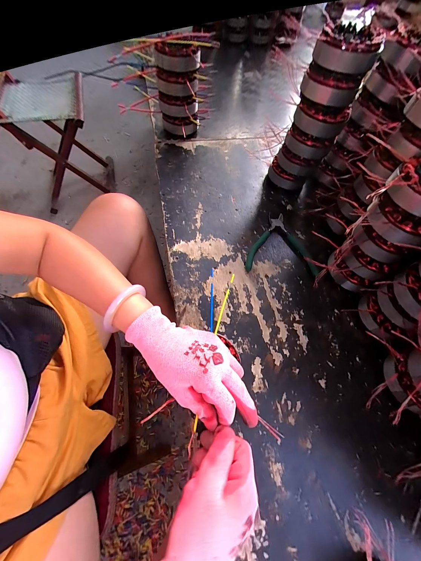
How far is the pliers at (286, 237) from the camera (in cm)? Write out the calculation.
Edges: (245, 269), (318, 269)
Real span parallel to the image plane ≈ 14.1 cm
Apparent span = 318 − 245 = 73 px
Focal length ≈ 220 px
Distance from the camera = focal length × real span ÷ apparent span = 220 × 14.1 ÷ 73 = 42.5 cm
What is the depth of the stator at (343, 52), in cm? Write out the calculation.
Edges: (313, 48), (382, 48)
Real span parallel to the image plane ≈ 10.1 cm
Apparent span = 382 − 313 = 69 px
Distance from the camera = focal length × real span ÷ apparent span = 220 × 10.1 ÷ 69 = 32.2 cm
